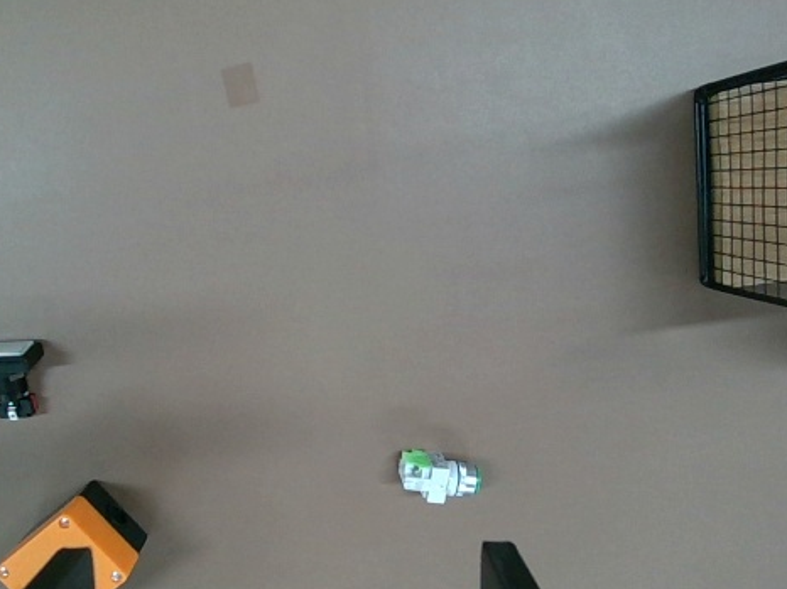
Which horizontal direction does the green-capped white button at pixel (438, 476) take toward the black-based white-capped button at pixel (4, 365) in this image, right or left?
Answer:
left
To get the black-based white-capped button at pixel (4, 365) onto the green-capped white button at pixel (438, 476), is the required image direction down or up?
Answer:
down
